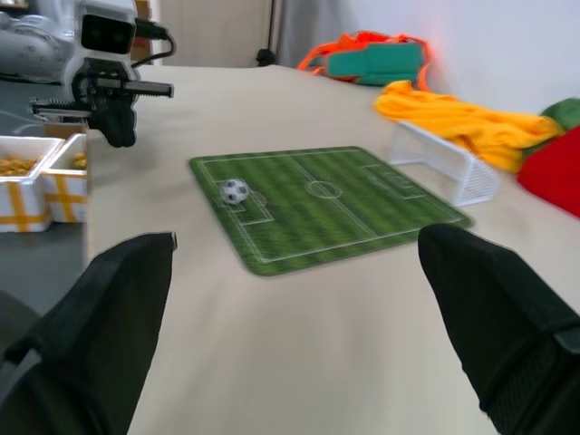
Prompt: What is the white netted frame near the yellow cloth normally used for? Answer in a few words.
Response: Scoring goals in a game

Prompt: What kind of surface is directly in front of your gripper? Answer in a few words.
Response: A pale, beige tabletop

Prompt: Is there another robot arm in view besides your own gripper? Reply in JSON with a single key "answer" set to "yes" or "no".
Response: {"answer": "yes"}

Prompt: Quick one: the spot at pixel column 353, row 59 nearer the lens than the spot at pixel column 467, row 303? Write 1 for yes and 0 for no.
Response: 0

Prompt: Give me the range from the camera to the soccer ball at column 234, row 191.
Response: 0.324 m

